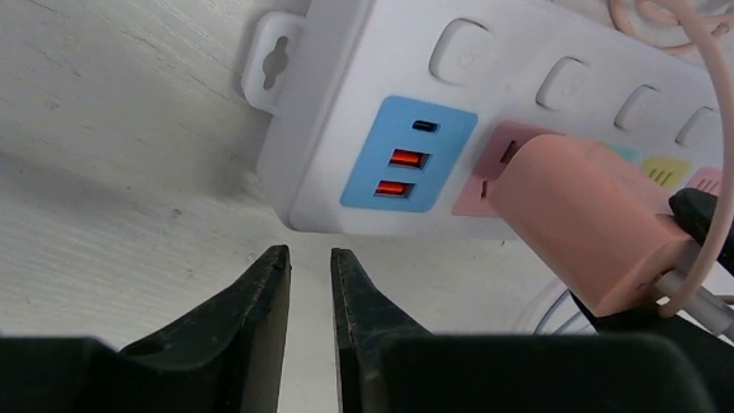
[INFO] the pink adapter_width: 4.7 centimetres
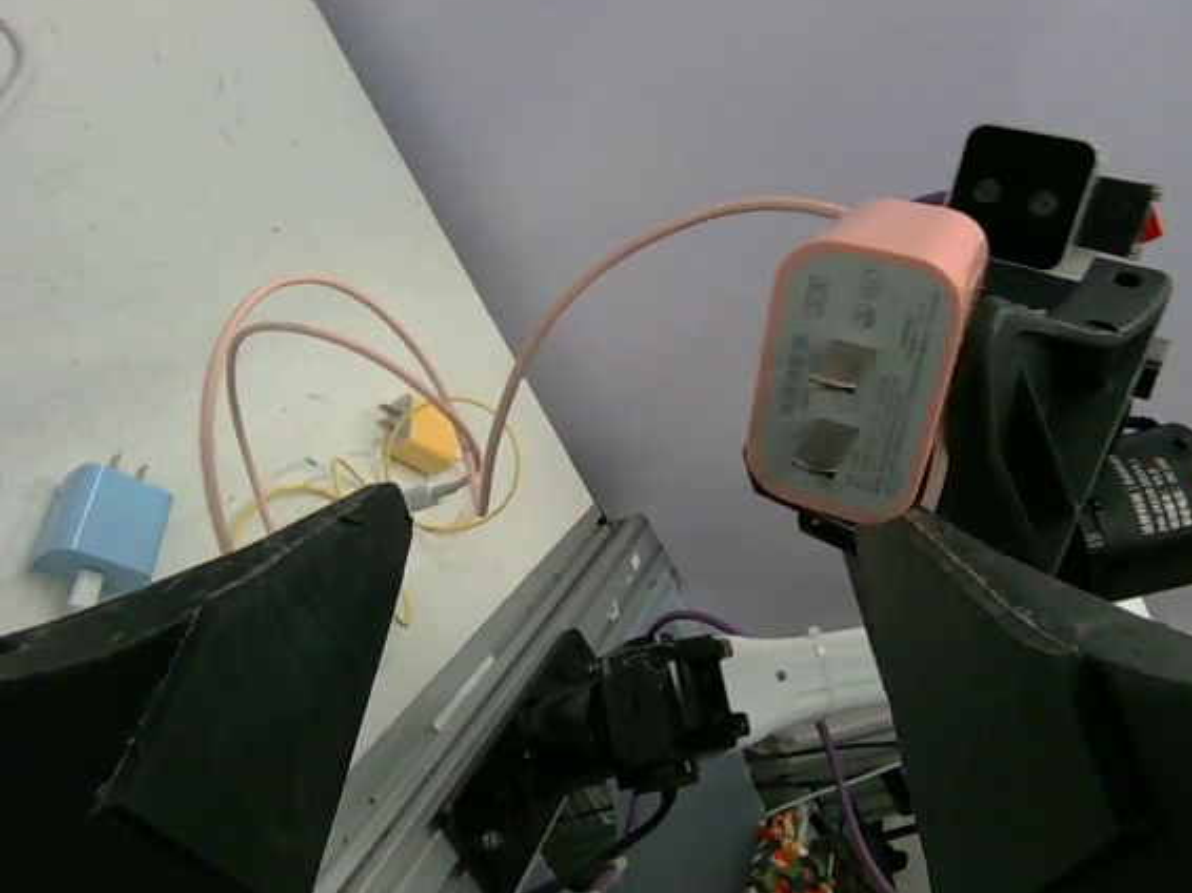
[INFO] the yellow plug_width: 4.6 centimetres
